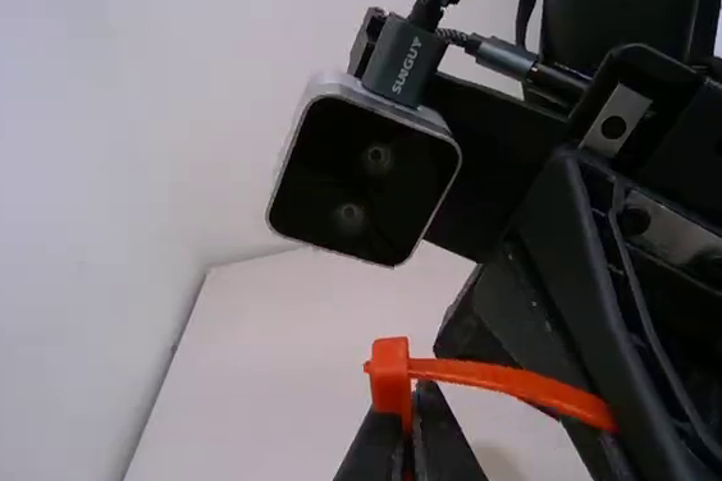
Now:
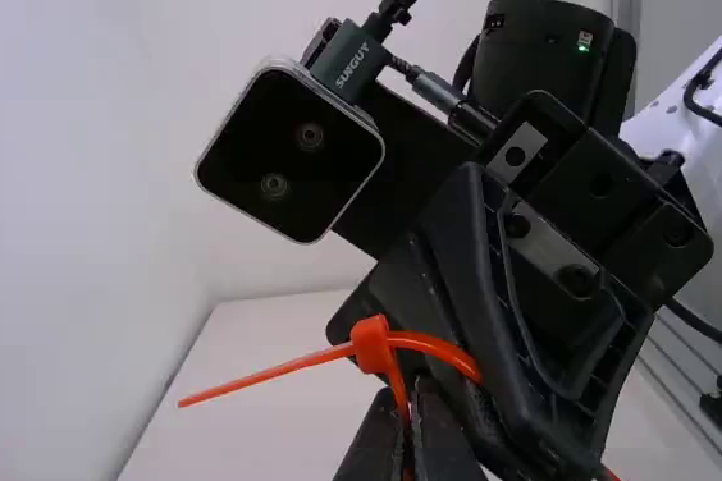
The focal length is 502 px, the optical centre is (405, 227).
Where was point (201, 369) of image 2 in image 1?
[206, 330]
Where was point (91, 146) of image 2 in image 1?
[61, 106]
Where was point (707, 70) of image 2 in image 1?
moved
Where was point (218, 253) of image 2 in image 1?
[208, 214]
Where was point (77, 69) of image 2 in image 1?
[32, 22]
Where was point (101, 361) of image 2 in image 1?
[105, 329]
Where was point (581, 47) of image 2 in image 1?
moved
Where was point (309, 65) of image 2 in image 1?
moved
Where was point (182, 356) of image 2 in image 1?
[184, 320]
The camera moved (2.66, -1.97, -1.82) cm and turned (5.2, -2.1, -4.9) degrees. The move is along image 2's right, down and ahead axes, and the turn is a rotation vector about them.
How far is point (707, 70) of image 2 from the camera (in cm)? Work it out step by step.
Match in image 1: it moved, so can't triangulate
Depth ~ 28.2 cm
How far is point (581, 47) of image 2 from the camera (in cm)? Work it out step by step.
Match in image 1: it moved, so can't triangulate
Depth ~ 20.3 cm
